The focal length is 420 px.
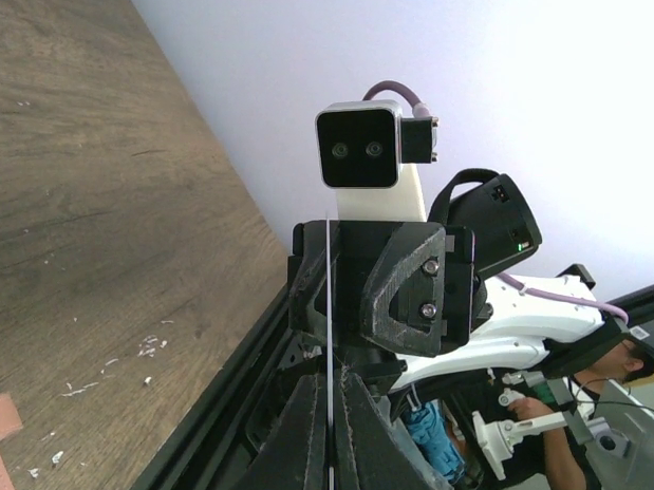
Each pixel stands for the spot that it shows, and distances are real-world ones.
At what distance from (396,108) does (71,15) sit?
0.496 meters

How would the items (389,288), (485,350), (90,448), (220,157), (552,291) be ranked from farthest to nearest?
(220,157) → (485,350) → (552,291) → (90,448) → (389,288)

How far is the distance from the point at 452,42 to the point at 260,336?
521mm

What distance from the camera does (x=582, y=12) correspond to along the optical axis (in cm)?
58.3

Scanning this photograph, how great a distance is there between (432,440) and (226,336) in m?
0.572

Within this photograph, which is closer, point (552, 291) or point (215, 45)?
point (552, 291)

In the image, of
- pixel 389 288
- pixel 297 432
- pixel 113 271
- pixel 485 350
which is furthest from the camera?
pixel 485 350

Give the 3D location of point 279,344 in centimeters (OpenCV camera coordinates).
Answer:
(-6.4, 13.4, 55.4)

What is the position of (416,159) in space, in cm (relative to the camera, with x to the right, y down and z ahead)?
(4.6, -4.4, 21.4)

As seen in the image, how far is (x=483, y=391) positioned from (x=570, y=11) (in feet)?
3.647

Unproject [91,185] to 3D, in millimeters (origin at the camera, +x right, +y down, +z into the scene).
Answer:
(-226, -57, 395)

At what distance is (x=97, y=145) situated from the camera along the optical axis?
16.89 inches

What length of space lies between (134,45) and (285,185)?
1.023 ft

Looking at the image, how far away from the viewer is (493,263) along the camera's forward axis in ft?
0.941

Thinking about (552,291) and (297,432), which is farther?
(552,291)

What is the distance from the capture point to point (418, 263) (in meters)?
0.179

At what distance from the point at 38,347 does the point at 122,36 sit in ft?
1.566

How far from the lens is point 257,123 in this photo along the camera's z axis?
72.5 cm

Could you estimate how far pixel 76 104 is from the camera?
16.92 inches

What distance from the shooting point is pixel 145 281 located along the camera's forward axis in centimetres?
39.8

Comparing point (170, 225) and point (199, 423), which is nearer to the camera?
point (199, 423)

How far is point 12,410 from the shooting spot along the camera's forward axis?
0.231 metres

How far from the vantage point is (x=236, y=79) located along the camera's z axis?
2.337 ft
